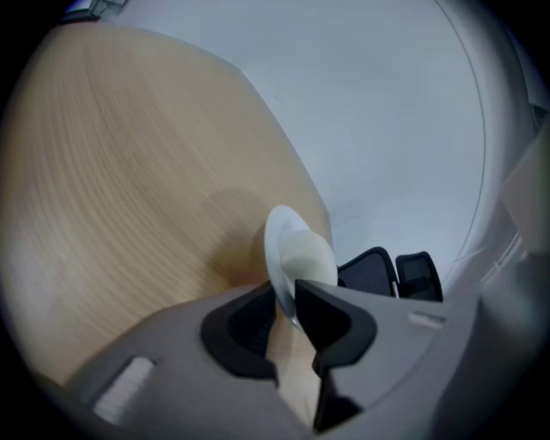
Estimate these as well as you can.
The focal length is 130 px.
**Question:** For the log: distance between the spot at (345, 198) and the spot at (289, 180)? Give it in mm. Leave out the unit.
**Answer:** 502

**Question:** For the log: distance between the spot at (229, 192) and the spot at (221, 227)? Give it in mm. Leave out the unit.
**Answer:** 54

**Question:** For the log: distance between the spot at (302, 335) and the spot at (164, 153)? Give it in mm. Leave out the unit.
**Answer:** 350

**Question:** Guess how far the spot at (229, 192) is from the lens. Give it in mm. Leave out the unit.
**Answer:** 173

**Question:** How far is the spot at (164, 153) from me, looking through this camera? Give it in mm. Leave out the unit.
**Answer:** 105

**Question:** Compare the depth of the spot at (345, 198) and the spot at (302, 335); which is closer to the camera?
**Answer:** spot at (302, 335)

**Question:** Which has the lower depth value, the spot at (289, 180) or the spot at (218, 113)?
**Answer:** spot at (218, 113)

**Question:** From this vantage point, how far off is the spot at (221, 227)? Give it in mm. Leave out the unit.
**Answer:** 145

